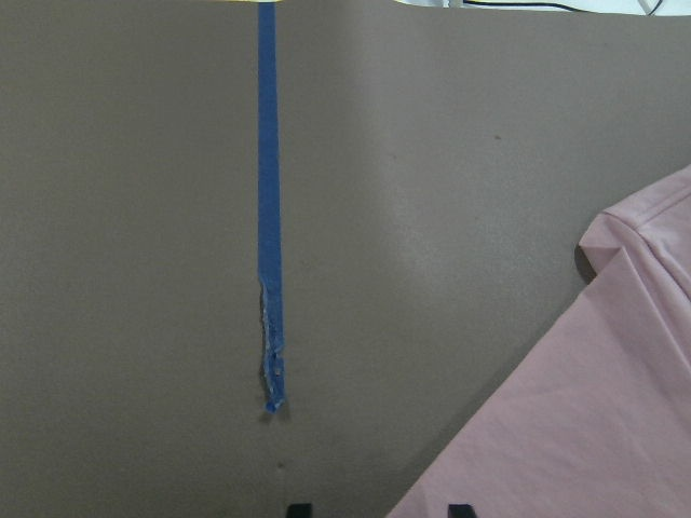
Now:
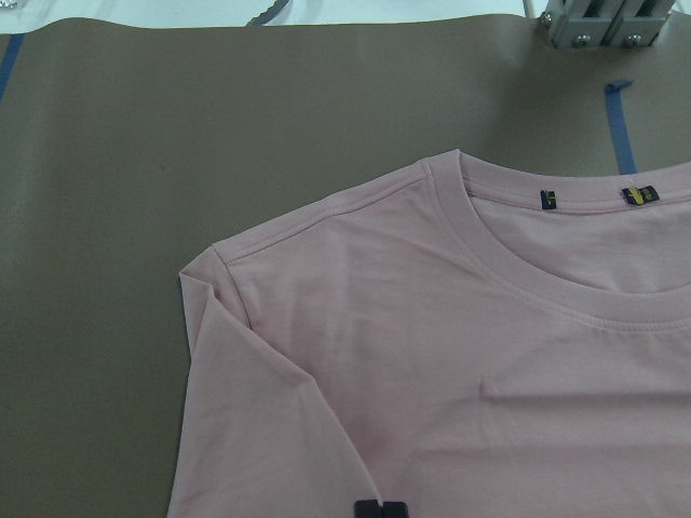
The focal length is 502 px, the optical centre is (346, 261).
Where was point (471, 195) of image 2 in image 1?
out of view
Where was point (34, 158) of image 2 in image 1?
[340, 124]
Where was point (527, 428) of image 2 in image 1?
out of view
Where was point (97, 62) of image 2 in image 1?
[372, 33]
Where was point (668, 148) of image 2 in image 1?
out of view
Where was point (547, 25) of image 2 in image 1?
out of view
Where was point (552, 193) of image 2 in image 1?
out of view
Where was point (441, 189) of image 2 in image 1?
out of view
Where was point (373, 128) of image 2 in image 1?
out of view
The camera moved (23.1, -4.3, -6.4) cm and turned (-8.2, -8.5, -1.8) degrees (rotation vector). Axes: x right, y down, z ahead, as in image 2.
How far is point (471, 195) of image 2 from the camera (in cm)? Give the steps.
In image 1: out of view, so can't triangulate
Depth by eye ≈ 28.8 cm
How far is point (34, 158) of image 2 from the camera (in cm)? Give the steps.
In image 1: (340, 124)
Lens distortion: small
Corrected for the turn = (340, 124) rotated by (8.2, 8.5, 1.8) degrees = (422, 42)
Parallax in x = 422 - 34 = 388 px
Pixels from centre = 422 - 346 = 76 px
Depth = (focal length × move right - pixels from centre × move ahead) / parallax = (502 × 23.1 - 76 × (-6.4)) / 388 = (11596.2 - (-486.4)) / 388 = 12082.6 / 388 = 31.1 cm
